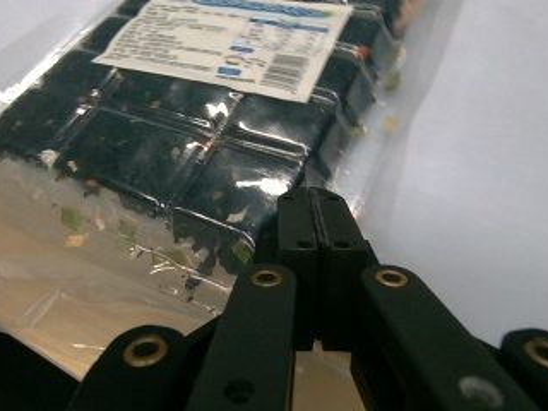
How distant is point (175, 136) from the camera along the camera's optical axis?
113 millimetres

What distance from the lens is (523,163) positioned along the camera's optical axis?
13.3 cm

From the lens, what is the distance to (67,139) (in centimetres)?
12.3

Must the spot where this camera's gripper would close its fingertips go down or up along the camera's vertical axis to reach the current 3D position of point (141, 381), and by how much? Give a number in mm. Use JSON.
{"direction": "down", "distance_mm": 18}

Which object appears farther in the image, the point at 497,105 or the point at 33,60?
the point at 33,60

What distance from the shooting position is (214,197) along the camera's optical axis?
9.7cm

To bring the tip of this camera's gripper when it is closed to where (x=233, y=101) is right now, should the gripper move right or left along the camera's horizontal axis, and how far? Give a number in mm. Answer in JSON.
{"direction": "left", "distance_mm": 22}

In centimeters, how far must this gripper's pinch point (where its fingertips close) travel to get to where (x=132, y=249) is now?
5.4

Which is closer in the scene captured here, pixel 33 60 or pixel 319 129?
pixel 319 129

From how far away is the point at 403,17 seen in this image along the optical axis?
164 mm

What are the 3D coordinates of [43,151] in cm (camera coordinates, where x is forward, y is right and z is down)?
(12.2, -7.6, -1.8)

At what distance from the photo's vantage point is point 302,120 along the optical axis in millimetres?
109

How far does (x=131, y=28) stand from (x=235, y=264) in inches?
4.95

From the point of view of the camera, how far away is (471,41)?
0.552ft

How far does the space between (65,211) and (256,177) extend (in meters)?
0.076

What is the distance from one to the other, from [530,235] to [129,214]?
0.125 metres

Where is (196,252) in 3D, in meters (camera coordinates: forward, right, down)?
(0.100, -0.021, 0.013)

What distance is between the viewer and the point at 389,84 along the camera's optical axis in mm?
158

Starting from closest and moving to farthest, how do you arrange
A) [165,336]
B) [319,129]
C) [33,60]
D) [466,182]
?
1. [165,336]
2. [319,129]
3. [466,182]
4. [33,60]

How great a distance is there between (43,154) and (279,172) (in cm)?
8.1

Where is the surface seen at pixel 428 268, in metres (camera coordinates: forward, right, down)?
(0.118, 0.049, 0.020)

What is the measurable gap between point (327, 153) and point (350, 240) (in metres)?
0.042

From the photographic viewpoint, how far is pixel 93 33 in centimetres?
16.5

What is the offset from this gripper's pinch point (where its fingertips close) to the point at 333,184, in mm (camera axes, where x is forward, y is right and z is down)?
(11, 10, -14)

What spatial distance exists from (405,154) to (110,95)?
0.363 ft

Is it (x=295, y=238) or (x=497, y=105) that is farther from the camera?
(x=497, y=105)

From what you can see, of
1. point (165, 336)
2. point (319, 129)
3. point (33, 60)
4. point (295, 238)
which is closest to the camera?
point (165, 336)
